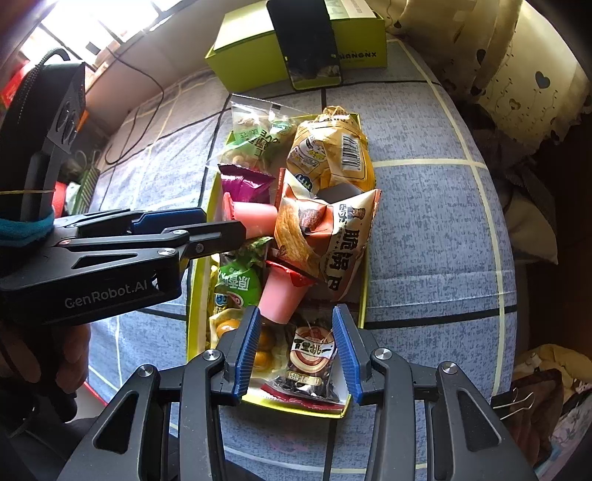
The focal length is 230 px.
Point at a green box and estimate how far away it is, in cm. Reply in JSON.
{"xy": [245, 59], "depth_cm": 25.0}
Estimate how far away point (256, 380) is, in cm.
18.2
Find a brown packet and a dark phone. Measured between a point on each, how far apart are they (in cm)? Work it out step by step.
Brown packet: at (321, 238), depth: about 14.6 cm
Dark phone: at (315, 56), depth: about 22.6 cm
Difference across the image: about 26.0 cm
Depth difference = 22.6 - 14.6 = 8.0 cm
Distance = sqrt(difference across the image^2 + depth difference^2) = sqrt(26.0^2 + 8.0^2) = 27.2 cm
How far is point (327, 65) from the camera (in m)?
0.236
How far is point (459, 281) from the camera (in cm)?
16.2
